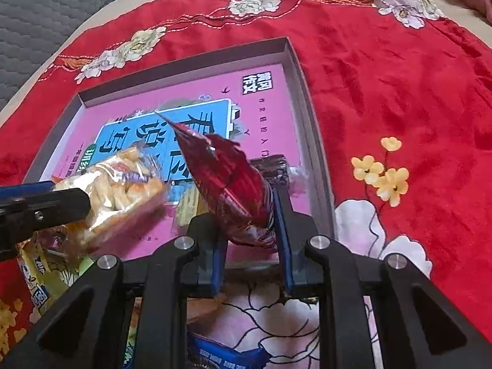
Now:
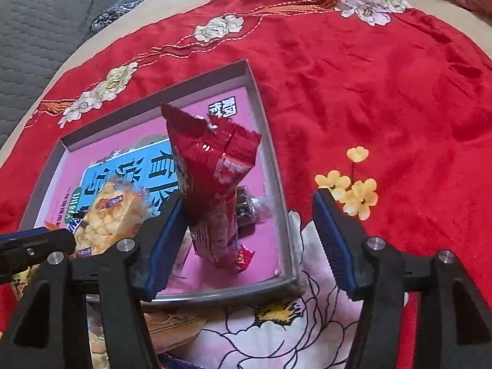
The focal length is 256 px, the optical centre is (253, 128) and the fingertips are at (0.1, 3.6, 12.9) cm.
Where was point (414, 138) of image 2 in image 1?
[442, 138]
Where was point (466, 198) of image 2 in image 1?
[483, 200]
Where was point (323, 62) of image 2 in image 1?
[360, 52]
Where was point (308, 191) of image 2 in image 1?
[342, 172]
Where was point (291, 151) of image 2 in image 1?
[326, 131]
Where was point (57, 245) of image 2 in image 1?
[69, 207]
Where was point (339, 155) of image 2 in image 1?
[373, 142]
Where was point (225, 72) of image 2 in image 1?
[262, 47]
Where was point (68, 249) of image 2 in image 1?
[81, 212]
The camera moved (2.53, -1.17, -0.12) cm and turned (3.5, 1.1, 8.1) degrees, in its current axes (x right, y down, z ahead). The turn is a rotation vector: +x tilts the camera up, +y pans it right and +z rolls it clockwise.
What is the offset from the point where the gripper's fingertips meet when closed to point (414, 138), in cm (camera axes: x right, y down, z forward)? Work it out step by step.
Same point in image 1: (442, 138)
Lens distortion: too large to triangulate
Estimated depth ~ 16.9 cm
Right of the camera ~ 12.5 cm
Down from the camera ~ 0.8 cm
From the fingertips = (right, down, depth) - fingertips = (12.5, 0.8, 16.9) - (0.1, 3.6, 12.9) = (12.4, -2.8, 4.0) cm
Between the fingers? no
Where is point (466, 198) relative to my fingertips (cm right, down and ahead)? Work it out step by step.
Same point in image 1: (483, 200)
Lens distortion: too large to triangulate
Estimated depth ~ 11.6 cm
Right of the camera ~ 13.6 cm
Down from the camera ~ 4.5 cm
From the fingertips = (right, down, depth) - fingertips = (13.6, 4.5, 11.6) - (0.1, 3.6, 12.9) = (13.5, 0.9, -1.3) cm
Between the fingers? no
